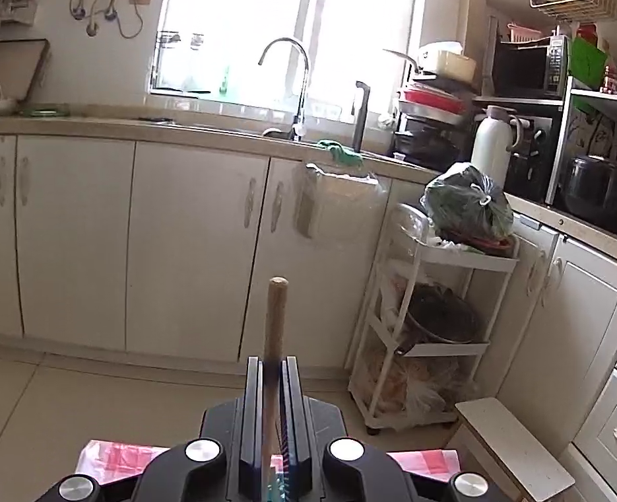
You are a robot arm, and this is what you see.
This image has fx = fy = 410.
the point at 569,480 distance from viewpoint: 715 millimeters
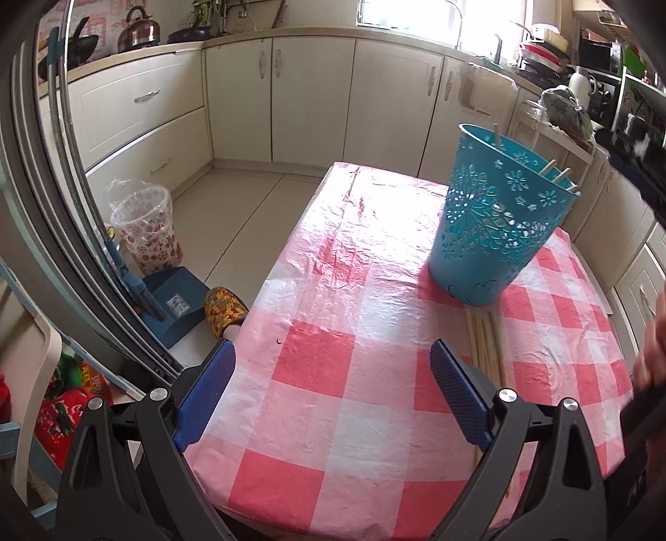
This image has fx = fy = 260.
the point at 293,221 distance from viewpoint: 1033 millimeters
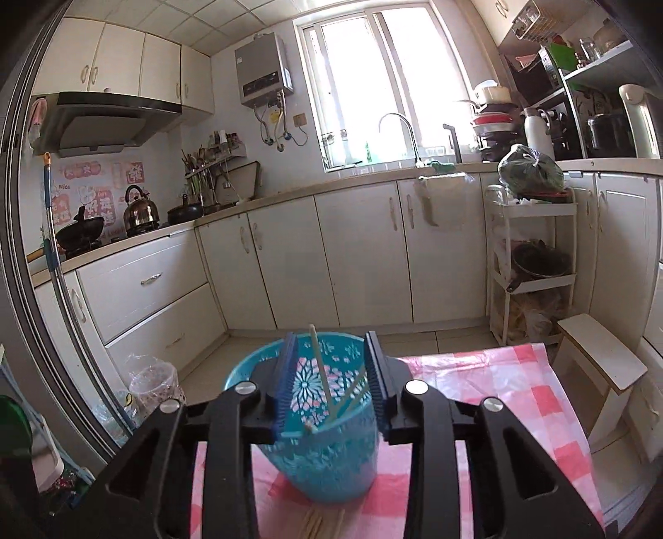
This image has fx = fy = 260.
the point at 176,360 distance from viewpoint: 1100 millimeters
